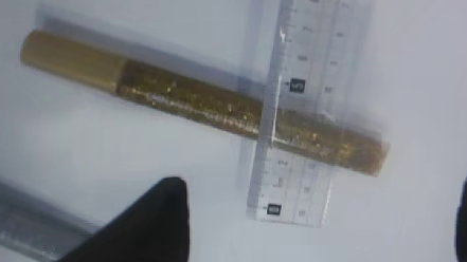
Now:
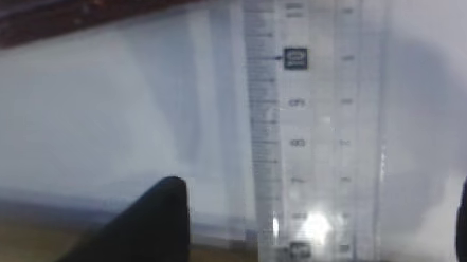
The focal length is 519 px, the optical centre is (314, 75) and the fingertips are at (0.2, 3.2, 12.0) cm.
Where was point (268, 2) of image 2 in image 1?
out of view
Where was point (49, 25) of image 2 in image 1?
out of view
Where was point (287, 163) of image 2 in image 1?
[303, 13]
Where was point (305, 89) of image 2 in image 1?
out of view
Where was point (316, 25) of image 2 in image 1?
out of view
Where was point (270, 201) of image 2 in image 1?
[285, 42]
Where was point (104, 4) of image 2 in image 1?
out of view
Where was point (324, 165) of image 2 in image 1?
[327, 21]
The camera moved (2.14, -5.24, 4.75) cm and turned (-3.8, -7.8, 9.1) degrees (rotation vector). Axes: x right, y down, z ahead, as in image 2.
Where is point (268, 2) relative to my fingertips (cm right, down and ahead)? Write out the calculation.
In image 1: out of view, so can't triangulate
Depth by eye ≈ 10.3 cm
Right of the camera = (x − centre x) × depth ÷ focal length = (268 − 314) × 10.3 ÷ 519 = -0.9 cm
Down from the camera = (y − centre y) × depth ÷ focal length = (2 − 75) × 10.3 ÷ 519 = -1.4 cm
From the fingertips = (right, down, depth) − fingertips = (-0.9, -1.4, 10.3) − (0.2, 3.2, 12.0) = (-1.1, -4.6, -1.7) cm
Is that point where the fingertips would close? no
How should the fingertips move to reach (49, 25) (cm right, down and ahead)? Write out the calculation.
In image 1: out of view, so can't triangulate
Depth by eye ≈ 10.6 cm
Right of the camera = (x − centre x) × depth ÷ focal length = (49 − 314) × 10.6 ÷ 519 = -5.4 cm
Down from the camera = (y − centre y) × depth ÷ focal length = (25 − 75) × 10.6 ÷ 519 = -1.0 cm
From the fingertips = (right, down, depth) − fingertips = (-5.4, -1.0, 10.6) − (0.2, 3.2, 12.0) = (-5.6, -4.2, -1.4) cm
Is that point where the fingertips would close? no
